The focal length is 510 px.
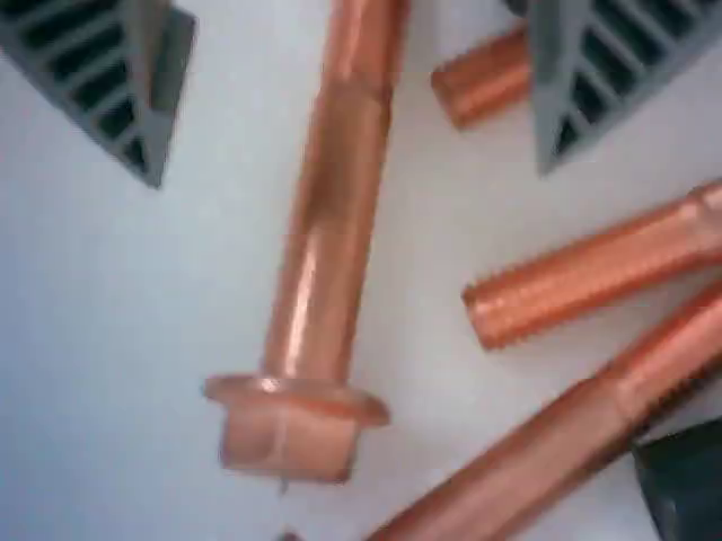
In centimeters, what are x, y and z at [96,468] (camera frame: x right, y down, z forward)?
(-9.2, 6.9, 17.8)

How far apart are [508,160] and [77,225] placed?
14.3 cm

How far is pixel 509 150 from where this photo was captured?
15.6 centimetres

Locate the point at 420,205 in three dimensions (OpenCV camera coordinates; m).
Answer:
(0.019, -0.021, 0.160)

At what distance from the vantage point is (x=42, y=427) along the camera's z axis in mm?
179

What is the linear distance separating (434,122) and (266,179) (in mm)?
57

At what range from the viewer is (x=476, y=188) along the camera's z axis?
158 millimetres

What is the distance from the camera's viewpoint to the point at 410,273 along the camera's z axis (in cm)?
16.3

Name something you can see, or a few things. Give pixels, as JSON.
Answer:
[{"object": "black sleeve", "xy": [688, 486]}]

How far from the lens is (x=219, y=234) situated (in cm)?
16.8

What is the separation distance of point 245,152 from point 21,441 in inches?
5.07

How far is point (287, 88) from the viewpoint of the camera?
16.5 centimetres

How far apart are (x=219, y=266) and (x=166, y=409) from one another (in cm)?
5.3

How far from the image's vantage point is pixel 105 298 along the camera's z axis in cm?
17.3

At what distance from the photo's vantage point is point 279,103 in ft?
0.542
